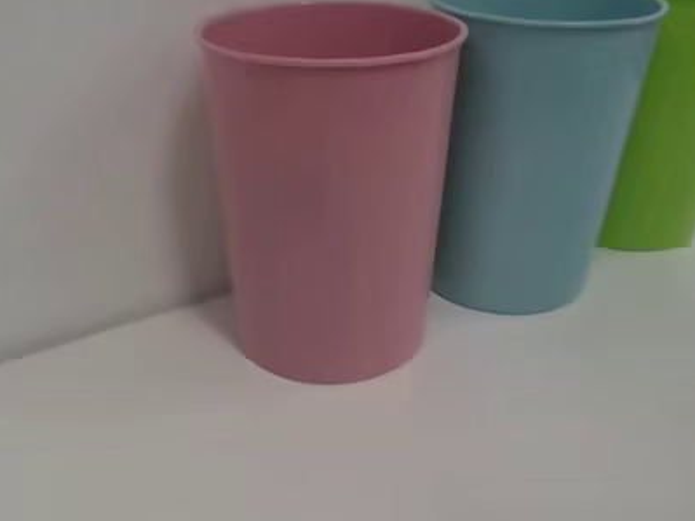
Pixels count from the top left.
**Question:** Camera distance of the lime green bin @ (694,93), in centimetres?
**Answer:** 54.9 cm

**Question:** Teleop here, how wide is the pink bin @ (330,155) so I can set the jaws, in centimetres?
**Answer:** 14.3 cm

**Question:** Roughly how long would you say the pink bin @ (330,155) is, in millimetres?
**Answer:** 266 mm

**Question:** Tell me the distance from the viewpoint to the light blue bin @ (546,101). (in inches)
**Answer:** 17.9 in

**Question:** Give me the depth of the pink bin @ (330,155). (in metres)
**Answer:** 0.387 m

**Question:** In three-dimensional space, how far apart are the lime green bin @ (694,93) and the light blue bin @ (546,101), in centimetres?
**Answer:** 18.5 cm

